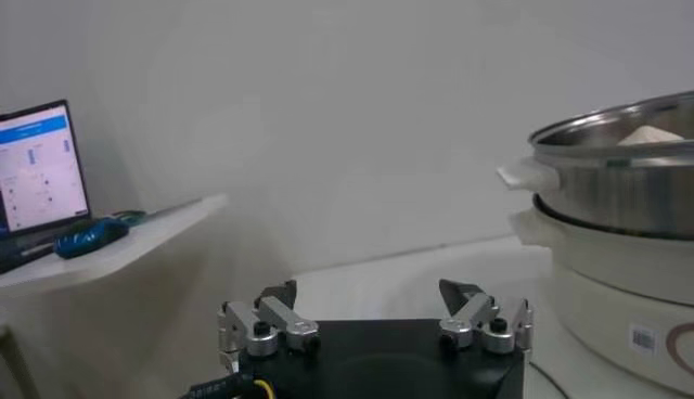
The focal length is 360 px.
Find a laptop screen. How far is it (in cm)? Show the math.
Location: (43, 164)
Opposite edges: (22, 110), (48, 226)
Size in pixels = √((48 − 22)² + (226 − 110)²) = 119 px
Physical size ≈ 23.7 cm
Distance = focal length × physical size / size in pixels = 360 × 23.7 / 119 = 71.7 cm
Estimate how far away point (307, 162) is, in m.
0.719
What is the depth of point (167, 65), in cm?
71.4
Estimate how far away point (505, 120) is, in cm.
64.8
